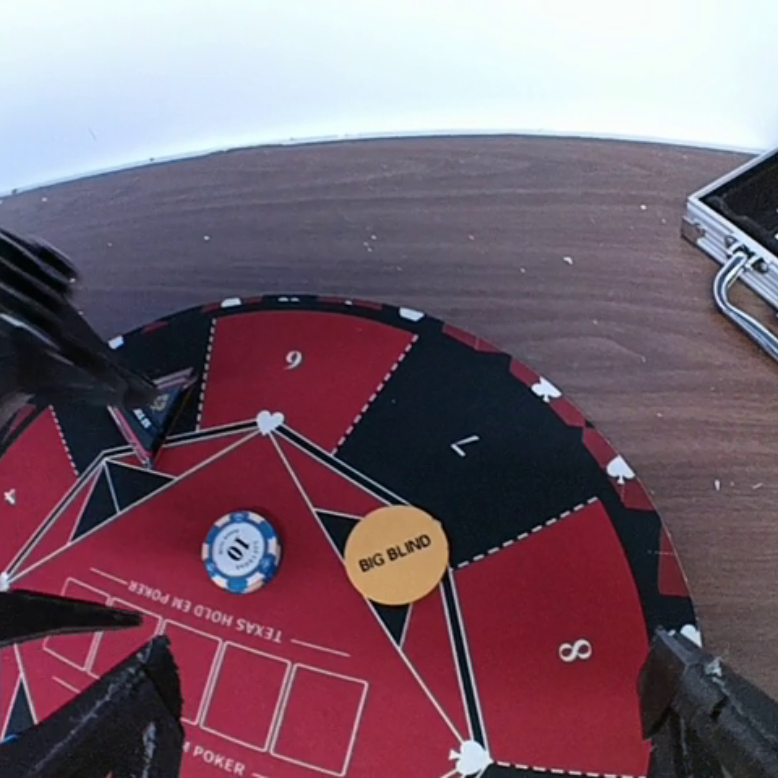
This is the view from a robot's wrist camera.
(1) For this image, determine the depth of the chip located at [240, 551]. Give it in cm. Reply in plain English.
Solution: It's roughly 25.1 cm from the lens.
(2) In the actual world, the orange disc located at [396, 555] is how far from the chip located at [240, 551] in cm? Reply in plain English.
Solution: The distance is about 7.6 cm.
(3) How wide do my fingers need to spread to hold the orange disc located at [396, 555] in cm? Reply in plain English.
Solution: I'd estimate 4.9 cm.
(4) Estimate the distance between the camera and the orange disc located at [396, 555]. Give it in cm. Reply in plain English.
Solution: 24.6 cm.
